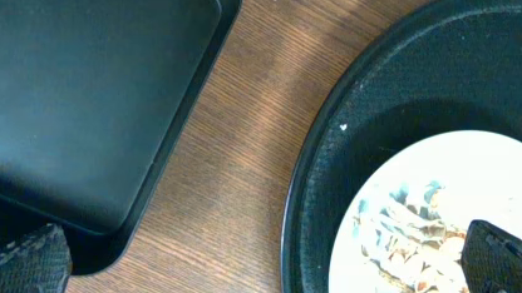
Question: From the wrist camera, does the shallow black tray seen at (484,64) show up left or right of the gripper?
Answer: right

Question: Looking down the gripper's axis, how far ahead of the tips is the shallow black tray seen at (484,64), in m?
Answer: 0.200 meters

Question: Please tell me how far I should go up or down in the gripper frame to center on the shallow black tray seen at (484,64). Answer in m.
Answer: down by 0.031 meters

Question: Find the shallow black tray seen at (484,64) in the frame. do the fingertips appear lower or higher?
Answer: lower

